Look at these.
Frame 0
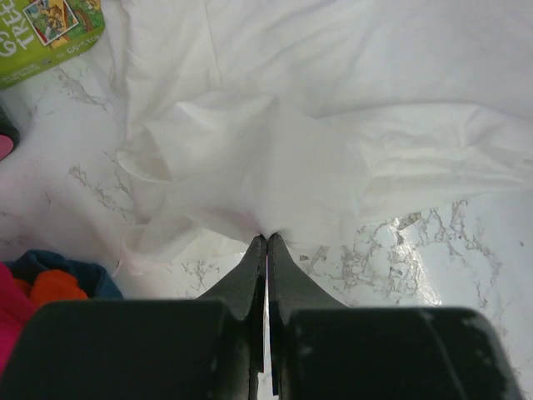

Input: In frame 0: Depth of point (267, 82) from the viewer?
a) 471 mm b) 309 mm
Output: b
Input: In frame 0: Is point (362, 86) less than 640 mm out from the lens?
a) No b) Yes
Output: b
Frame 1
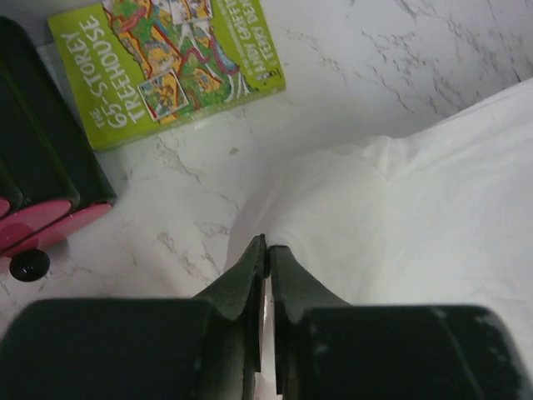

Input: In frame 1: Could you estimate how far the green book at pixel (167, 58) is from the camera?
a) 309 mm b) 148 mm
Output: a
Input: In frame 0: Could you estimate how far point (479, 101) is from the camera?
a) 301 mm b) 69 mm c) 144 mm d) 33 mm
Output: a
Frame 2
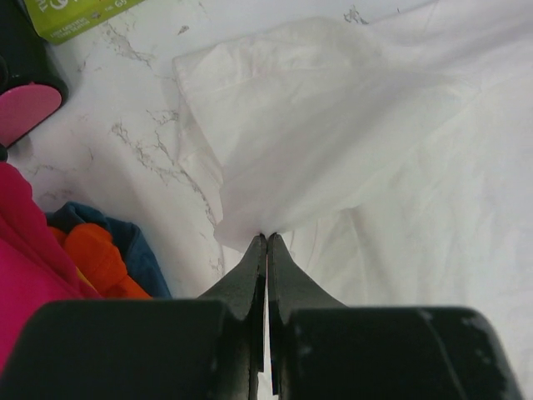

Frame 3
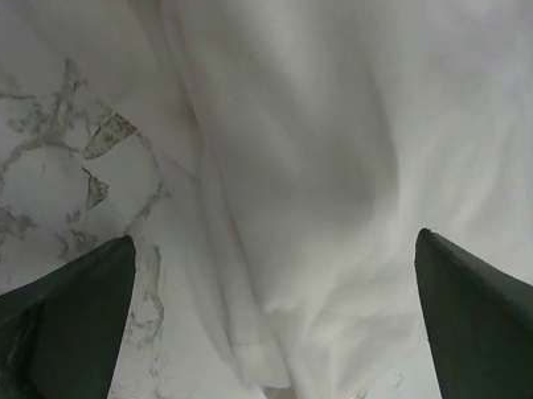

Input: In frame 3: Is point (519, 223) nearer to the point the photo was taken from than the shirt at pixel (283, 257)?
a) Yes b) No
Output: b
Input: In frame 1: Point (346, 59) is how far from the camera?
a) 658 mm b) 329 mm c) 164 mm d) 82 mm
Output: b
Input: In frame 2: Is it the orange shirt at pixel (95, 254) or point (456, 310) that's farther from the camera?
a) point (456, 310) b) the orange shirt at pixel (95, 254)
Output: b
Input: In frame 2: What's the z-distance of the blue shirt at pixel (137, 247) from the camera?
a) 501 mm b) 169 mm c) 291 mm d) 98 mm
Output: c
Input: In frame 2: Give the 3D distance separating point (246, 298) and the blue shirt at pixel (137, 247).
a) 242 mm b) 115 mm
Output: a
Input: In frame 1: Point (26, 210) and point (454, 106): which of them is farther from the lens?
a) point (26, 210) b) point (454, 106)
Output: b
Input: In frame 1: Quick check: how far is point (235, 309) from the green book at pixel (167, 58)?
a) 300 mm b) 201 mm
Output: a
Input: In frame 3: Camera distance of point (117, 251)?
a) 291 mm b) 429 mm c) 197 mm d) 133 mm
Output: d
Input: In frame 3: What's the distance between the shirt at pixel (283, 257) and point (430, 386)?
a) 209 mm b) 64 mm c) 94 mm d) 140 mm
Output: d
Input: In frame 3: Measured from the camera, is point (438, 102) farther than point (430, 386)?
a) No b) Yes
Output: a
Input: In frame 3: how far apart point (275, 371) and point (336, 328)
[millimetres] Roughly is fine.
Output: 25 mm
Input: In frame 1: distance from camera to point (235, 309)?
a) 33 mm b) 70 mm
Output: b
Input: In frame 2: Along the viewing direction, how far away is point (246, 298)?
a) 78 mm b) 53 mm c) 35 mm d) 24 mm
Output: a
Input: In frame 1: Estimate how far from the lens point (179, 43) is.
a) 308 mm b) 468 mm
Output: a
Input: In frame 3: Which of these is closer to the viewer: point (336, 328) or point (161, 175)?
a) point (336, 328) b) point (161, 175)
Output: b
